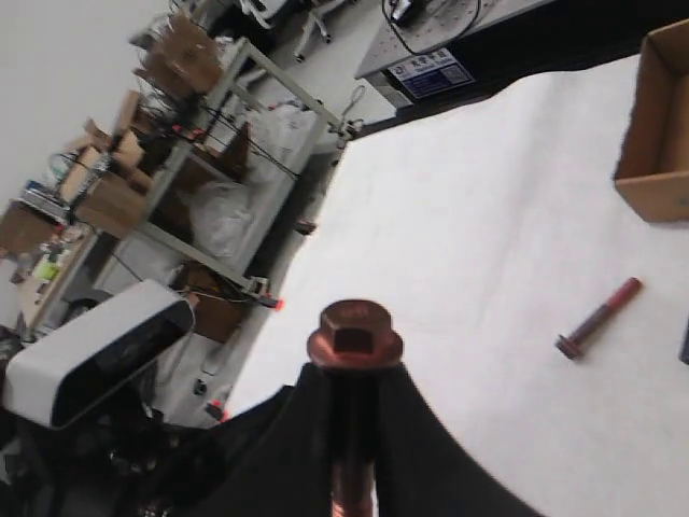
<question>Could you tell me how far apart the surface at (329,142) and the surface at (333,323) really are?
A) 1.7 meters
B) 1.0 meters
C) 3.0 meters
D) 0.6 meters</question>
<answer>C)</answer>
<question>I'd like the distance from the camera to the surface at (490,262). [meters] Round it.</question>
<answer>0.5 meters</answer>
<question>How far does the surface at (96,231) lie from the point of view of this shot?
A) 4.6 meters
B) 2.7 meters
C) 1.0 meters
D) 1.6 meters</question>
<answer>B)</answer>
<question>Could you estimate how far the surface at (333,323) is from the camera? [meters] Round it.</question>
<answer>0.1 meters</answer>
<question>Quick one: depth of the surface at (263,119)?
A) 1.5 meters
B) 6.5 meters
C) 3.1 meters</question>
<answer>C)</answer>
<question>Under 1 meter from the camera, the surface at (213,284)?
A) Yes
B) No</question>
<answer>B)</answer>
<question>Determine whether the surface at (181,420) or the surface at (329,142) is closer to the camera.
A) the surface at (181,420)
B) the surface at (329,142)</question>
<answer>A)</answer>
